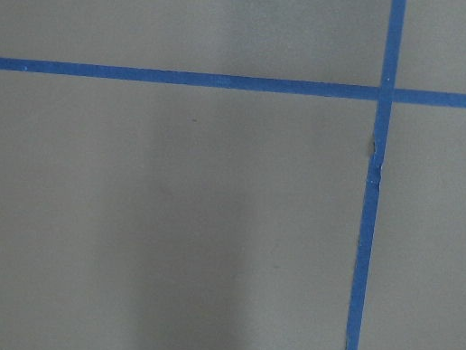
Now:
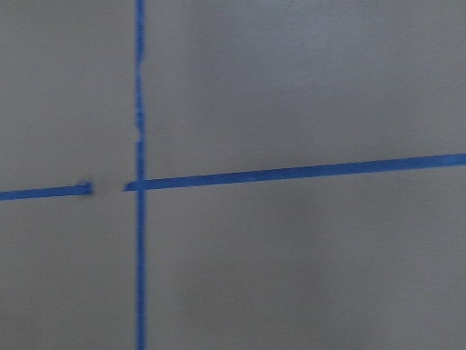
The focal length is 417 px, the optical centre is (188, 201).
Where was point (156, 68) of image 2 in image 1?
out of view
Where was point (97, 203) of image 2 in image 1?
out of view
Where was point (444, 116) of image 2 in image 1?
[226, 32]
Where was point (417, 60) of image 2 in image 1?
out of view
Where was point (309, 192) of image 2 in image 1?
[76, 92]
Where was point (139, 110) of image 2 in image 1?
out of view
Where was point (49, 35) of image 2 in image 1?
out of view
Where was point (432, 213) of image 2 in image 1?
[191, 136]
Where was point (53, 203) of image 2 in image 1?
out of view
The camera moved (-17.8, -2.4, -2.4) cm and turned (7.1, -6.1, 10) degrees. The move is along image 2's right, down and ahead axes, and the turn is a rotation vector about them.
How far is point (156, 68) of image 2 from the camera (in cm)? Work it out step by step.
In image 1: out of view, so can't triangulate
Depth by eye ~ 43.5 cm
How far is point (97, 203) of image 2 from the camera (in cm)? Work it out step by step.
In image 1: out of view, so can't triangulate
Depth by eye ~ 44.2 cm
